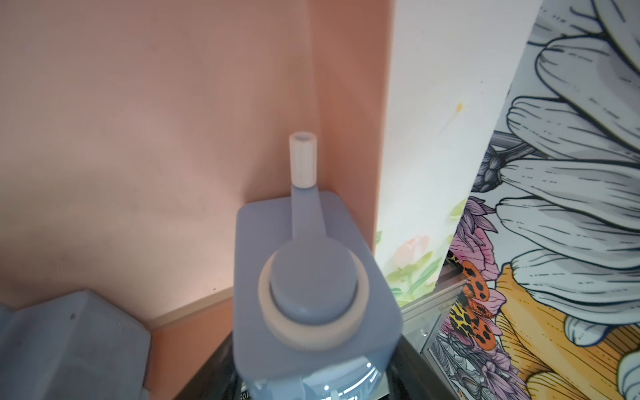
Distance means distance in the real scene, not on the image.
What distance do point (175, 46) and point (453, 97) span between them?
0.447 ft

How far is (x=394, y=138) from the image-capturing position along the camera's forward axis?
0.130 m

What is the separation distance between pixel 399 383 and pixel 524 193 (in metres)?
0.225

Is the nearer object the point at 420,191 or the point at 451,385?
the point at 420,191

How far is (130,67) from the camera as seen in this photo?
0.073 metres

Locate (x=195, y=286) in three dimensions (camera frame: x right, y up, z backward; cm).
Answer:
(-7.4, -4.6, -14.1)

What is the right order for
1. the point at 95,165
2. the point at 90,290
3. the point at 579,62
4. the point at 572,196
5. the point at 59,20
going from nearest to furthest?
1. the point at 59,20
2. the point at 95,165
3. the point at 90,290
4. the point at 579,62
5. the point at 572,196

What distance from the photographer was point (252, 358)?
0.207 ft

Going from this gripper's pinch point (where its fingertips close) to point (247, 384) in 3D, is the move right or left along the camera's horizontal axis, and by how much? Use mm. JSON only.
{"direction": "left", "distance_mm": 19}

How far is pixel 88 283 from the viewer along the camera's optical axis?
0.113 meters

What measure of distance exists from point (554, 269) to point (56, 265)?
1.177 ft

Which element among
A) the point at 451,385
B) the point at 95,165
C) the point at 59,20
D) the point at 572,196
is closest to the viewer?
the point at 59,20

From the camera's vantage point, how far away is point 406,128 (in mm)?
129

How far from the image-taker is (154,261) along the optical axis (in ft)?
0.391

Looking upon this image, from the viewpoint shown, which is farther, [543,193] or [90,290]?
[543,193]

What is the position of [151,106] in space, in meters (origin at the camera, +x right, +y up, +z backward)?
(-0.058, 0.034, -0.080)

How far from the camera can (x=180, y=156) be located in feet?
0.306

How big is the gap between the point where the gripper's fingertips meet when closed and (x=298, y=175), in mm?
64

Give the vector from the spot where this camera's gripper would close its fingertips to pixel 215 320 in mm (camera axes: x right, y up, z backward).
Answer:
(-69, -22, -61)

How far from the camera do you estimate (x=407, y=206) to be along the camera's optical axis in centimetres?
17.2

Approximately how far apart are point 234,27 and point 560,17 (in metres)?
0.217

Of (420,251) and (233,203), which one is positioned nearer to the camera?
(233,203)

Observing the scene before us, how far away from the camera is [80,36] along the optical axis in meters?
0.065

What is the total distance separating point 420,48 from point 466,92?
0.045 m

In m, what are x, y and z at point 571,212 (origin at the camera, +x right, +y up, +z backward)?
(0.211, -0.003, -0.183)

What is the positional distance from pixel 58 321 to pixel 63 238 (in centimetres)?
3.8

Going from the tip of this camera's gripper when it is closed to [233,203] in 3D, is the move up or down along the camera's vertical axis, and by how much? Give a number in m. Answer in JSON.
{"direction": "up", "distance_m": 0.053}
